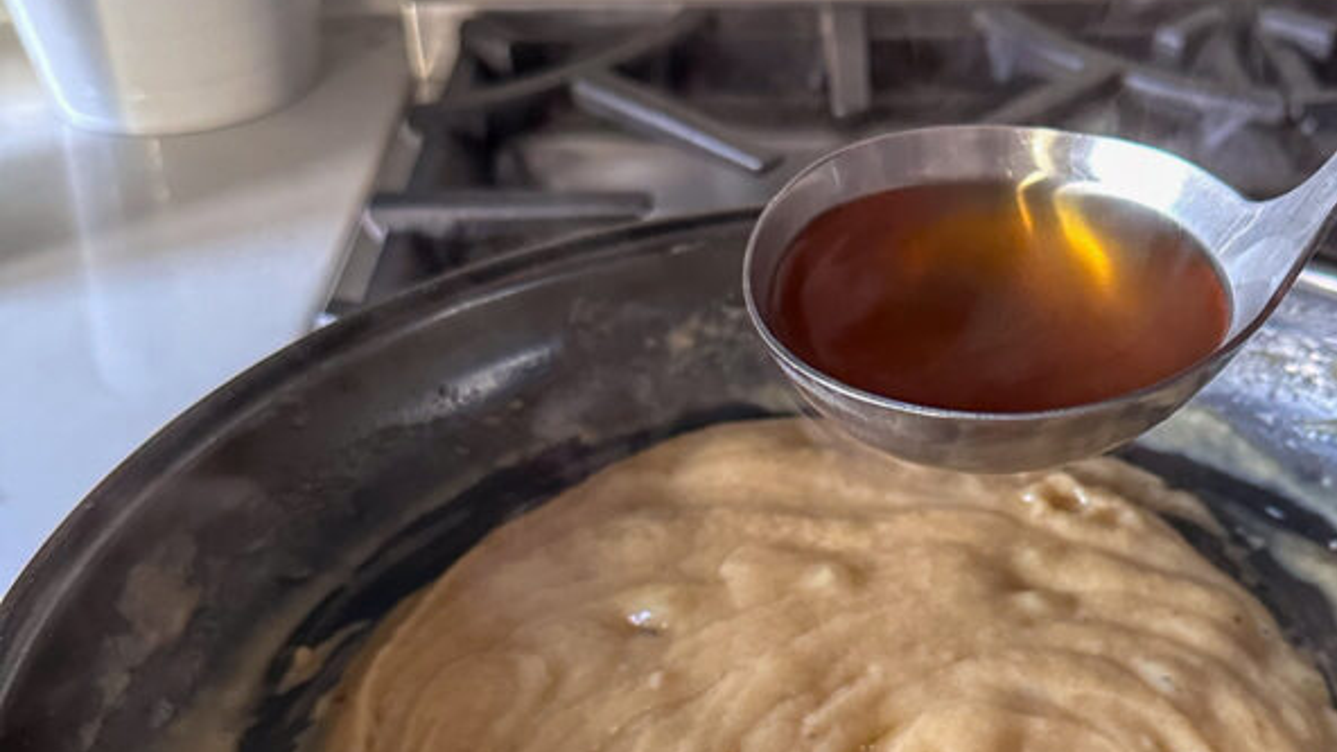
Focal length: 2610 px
Question: What's the camera's distance to the ladle bowl at (x=994, y=168)?
A. 0.115 meters
B. 0.058 meters
C. 0.445 meters
D. 0.226 meters
Answer: C

Question: Estimate the physical length of the ladle bowl at (x=994, y=168) from the picture.
A. 0.051 meters
B. 0.088 meters
C. 0.261 meters
D. 0.152 meters
Answer: B

